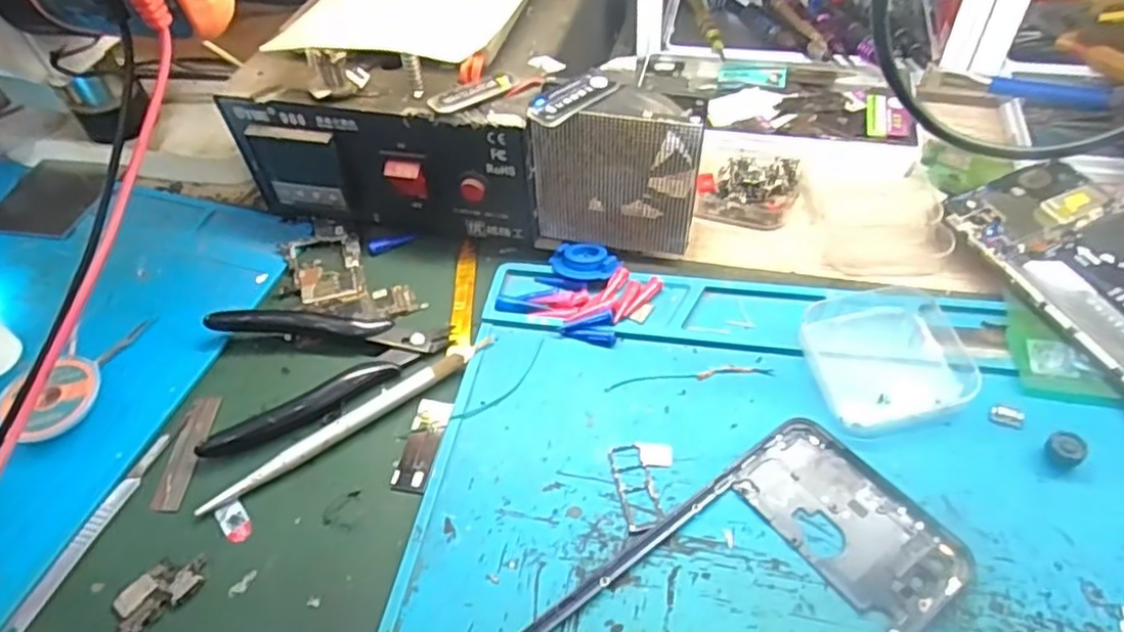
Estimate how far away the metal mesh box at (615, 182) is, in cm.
34.7
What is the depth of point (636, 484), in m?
0.283
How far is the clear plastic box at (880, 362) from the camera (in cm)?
31.2
